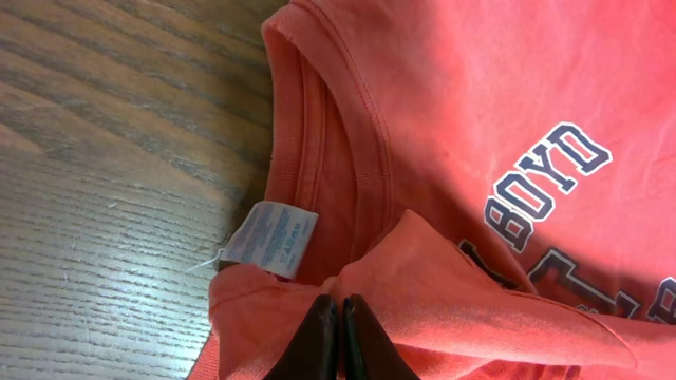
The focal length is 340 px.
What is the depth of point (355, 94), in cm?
15.2
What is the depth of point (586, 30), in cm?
18.8
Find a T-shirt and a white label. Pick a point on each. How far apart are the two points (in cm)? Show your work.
T-shirt: pixel (475, 112), depth ≈ 17.4 cm
White label: pixel (266, 244), depth ≈ 14.7 cm
Offset in the image plane ≈ 11.8 cm
Depth offset = 17.4 - 14.7 = 2.7 cm
Straight-line distance = √(offset in the image plane² + depth offset²) = √(11.8² + 2.7²) = 12.1 cm
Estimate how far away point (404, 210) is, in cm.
16.7
